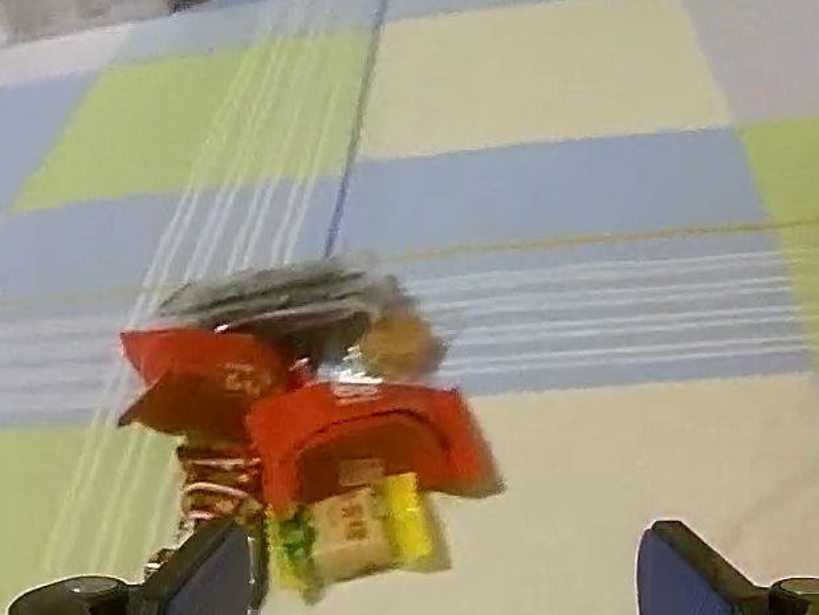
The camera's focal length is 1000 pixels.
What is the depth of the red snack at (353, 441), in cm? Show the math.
Actual size ≈ 6.6 cm
Edges: (258, 454), (474, 425)
Size in pixels = √((474 − 258)² + (454 − 425)²) = 218 px
Distance from the camera = focal length × actual size / size in pixels = 1000 × 6.6 / 218 = 30.3 cm
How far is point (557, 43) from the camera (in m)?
0.494
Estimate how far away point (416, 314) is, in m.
0.354
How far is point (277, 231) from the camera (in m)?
0.417
